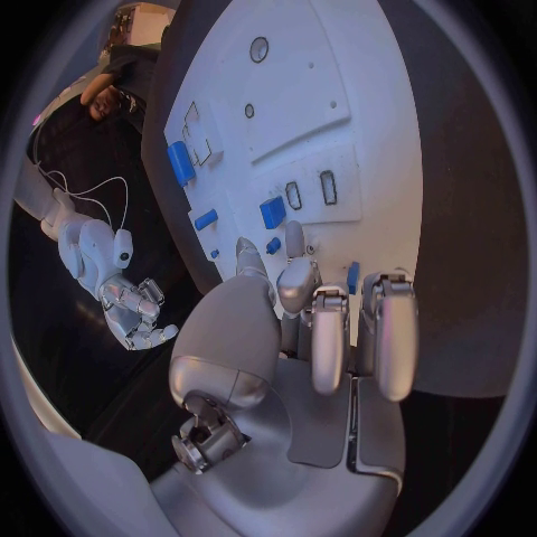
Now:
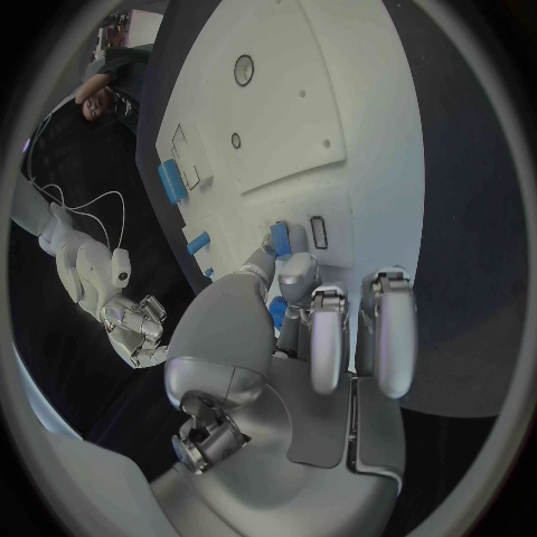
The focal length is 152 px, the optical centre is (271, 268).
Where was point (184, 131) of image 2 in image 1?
[197, 107]
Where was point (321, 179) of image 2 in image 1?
[329, 138]
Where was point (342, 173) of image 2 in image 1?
[348, 131]
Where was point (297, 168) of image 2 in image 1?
[306, 128]
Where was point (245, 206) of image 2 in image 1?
[255, 175]
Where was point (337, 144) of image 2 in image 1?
[342, 104]
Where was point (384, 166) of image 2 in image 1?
[384, 121]
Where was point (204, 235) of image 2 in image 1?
[211, 213]
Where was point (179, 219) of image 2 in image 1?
[184, 204]
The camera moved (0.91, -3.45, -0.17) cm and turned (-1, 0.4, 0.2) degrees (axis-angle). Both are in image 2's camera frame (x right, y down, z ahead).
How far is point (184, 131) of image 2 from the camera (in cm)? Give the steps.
In image 1: (197, 107)
Lens distortion: too large to triangulate
Depth ≈ 13.8 cm
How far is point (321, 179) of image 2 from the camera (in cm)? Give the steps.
In image 1: (329, 138)
Lens distortion: too large to triangulate
Depth ≈ 10.3 cm
